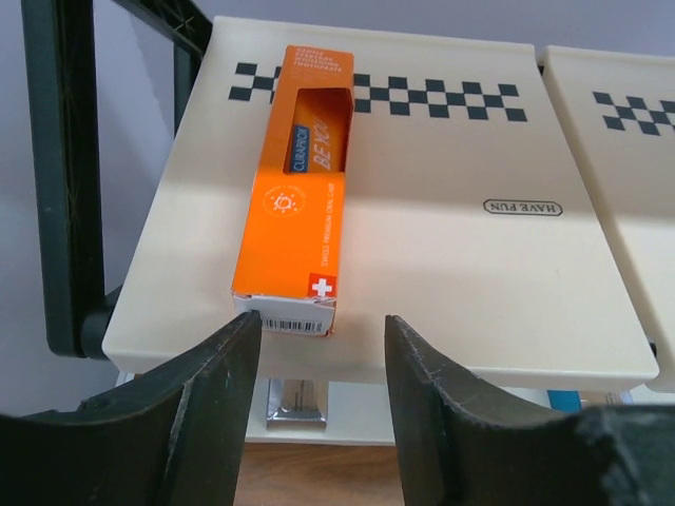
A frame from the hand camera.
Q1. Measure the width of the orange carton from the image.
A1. Approximately 3.6 centimeters

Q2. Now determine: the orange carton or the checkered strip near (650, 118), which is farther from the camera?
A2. The checkered strip

